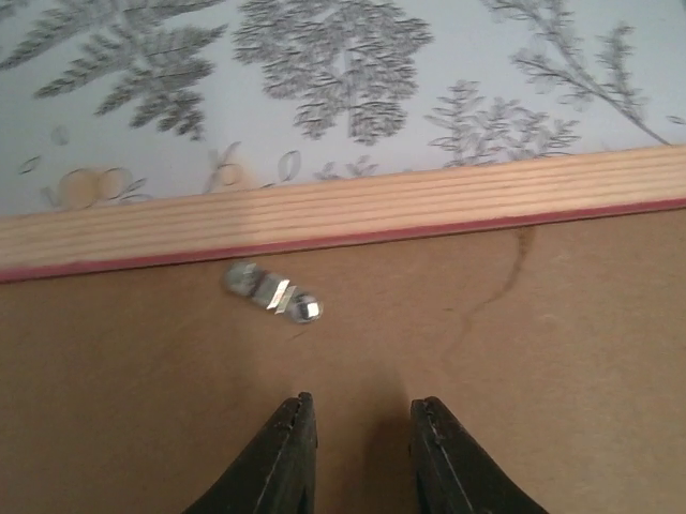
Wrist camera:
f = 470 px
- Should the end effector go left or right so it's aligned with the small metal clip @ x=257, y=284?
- left
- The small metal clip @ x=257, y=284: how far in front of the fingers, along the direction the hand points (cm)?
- approximately 2.9 cm
